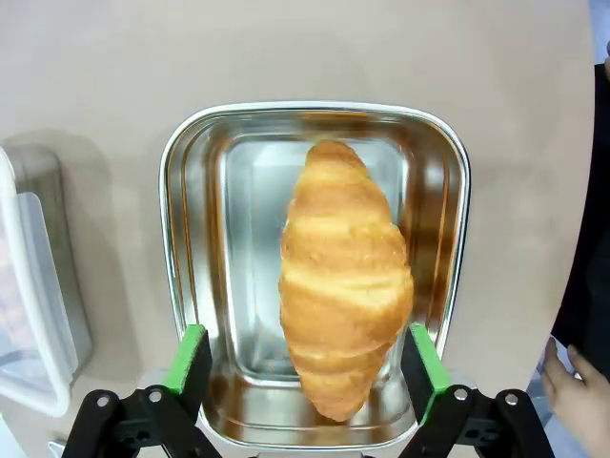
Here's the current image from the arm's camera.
The depth at the golden-brown croissant @ column 343, row 282 is 133 millimetres.
The estimated distance from point column 103, row 88 to the open rectangular steel container @ column 195, row 286 is 135 millimetres.
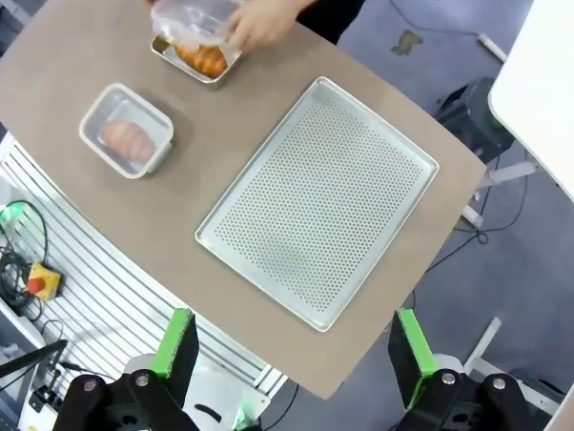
The depth at the tray @ column 320, row 199 is 647 millimetres.
The estimated distance from the tray @ column 320, row 199 to point column 280, row 112 is 188 millimetres.
